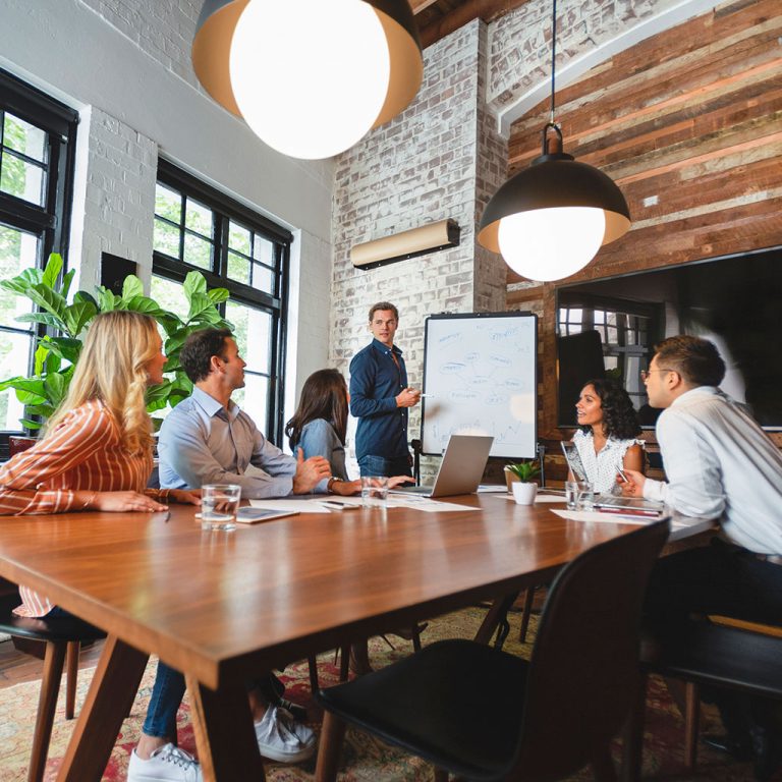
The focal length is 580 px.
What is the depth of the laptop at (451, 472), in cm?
214.1
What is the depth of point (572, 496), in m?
1.821
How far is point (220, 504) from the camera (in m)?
1.226
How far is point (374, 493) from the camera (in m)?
1.792
